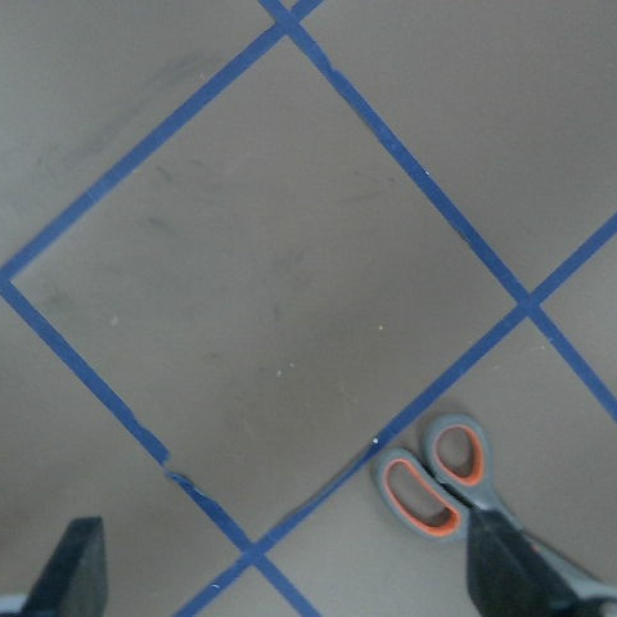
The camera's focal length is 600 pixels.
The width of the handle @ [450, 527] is 1.3 inches.
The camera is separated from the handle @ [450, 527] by 15.2 inches.
